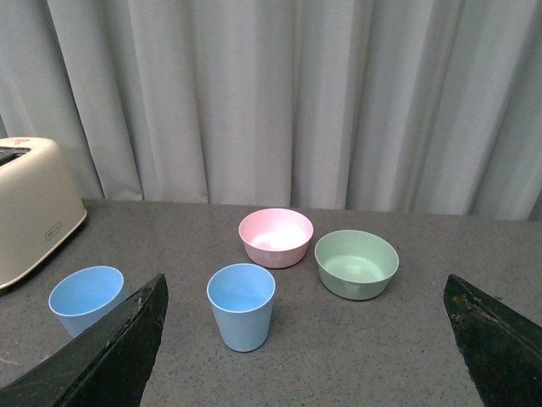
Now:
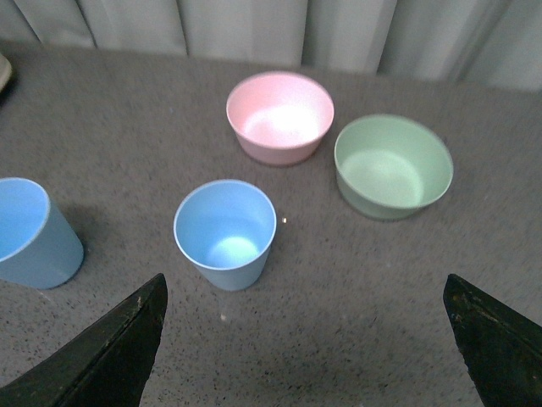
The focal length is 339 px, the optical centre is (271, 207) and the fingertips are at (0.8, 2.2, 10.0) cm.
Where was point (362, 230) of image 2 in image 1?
[342, 308]
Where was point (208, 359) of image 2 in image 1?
[226, 403]
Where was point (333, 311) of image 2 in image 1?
[323, 365]
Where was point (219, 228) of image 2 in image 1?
[234, 301]
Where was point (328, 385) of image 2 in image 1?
out of view
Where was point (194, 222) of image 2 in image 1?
[218, 294]
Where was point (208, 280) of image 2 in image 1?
[225, 343]
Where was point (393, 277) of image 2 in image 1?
[368, 339]
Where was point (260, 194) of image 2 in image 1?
[265, 271]
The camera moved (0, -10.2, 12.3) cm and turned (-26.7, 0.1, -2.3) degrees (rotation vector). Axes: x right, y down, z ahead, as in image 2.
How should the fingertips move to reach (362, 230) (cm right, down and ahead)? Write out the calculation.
In image 1: (342, 308)
Lens distortion: small
With the camera's turn undone = (342, 308) rotated by (26.7, -0.1, 2.3) degrees = (339, 149)
Disparity in y = 149 − 230 = -81 px
Pixels from centre = 149 − 207 = -58 px
Depth = (focal length × move down − pixels from centre × move ahead) / disparity = (339 × (-10.2) − (-58) × 12.3) / (-81) = (-3457.8 − (-713.4)) / (-81) = -2744.4 / (-81) = 33.9 cm
Right of the camera = (x − centre x) × depth / focal length = (362 − 271) × 33.9 / 339 = 9.1 cm
Down from the camera = (y − centre y) × depth / focal length = (230 − 207) × 33.9 / 339 = 2.3 cm
From the fingertips = (right, down, depth) − fingertips = (9.1, 2.3, 33.9) − (0.8, 2.2, 10.0) = (8.3, 0.1, 23.9) cm
Between the fingers? no
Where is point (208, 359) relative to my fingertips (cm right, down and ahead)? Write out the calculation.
In image 1: (226, 403)
Lens distortion: small
With the camera's turn undone = (226, 403) rotated by (26.7, -0.1, 2.3) degrees = (228, 225)
Disparity in y = 225 − 359 = -134 px
Pixels from centre = 225 − 207 = 18 px
Depth = (focal length × move down − pixels from centre × move ahead) / disparity = (339 × (-10.2) − 18 × 12.3) / (-134) = (-3457.8 − 221.4) / (-134) = -3679.2 / (-134) = 27.5 cm
Right of the camera ≈ -5.1 cm
Down from the camera ≈ 12.5 cm
From the fingertips = (right, down, depth) − fingertips = (-5.1, 12.5, 27.5) − (0.8, 2.2, 10.0) = (-5.9, 10.3, 17.5) cm
Between the fingers? no
